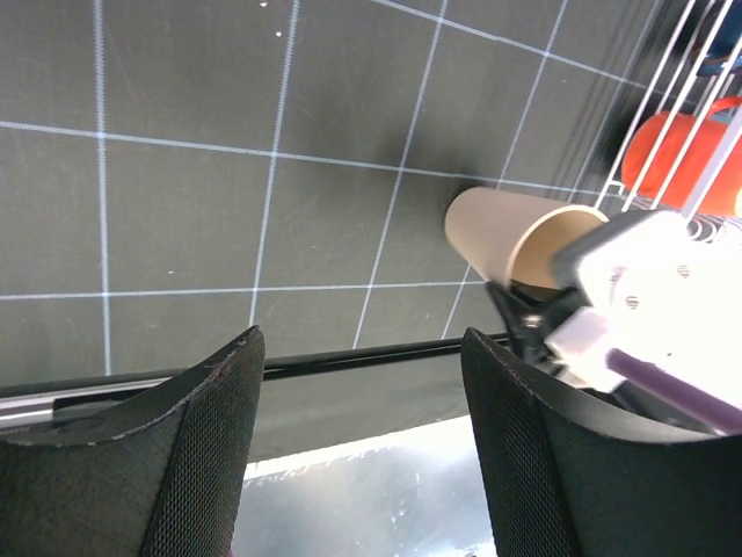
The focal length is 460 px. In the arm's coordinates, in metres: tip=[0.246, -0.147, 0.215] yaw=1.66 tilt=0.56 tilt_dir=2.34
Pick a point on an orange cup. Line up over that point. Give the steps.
Orange cup: at (720, 203)
Spot straight below the gripper: (229, 168)
Gap right in the image ≈ 0.377 m
Gap up in the image ≈ -0.043 m
Image right, in the arm's axes = (cos(yaw), sin(yaw)) = (cos(1.66), sin(1.66)) = (-0.089, 0.996)
Image up, in the arm's axes = (-sin(yaw), cos(yaw)) = (-0.996, -0.089)
Move = gap right × image right + gap up × image up = 0.377 × (-0.089, 0.996) + (-0.043) × (-0.996, -0.089) = (0.009, 0.379) m
Target = tip + move = (0.246, -0.147) + (0.009, 0.379) = (0.255, 0.232) m
Distance to move = √(0.009² + 0.379²) = 0.379 m
Already lined up (within 0.02 m)? 0.379 ≥ 0.02, so no
